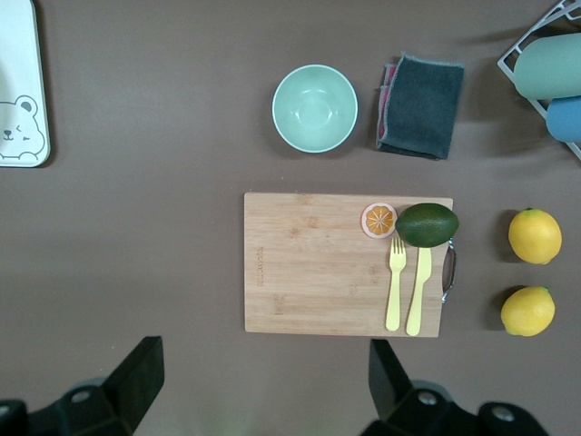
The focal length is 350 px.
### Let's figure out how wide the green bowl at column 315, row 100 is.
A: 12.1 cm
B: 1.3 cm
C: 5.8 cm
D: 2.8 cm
A

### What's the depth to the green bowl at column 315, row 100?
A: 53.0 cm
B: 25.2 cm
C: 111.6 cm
A

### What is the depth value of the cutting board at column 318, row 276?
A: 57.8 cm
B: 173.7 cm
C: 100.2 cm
A

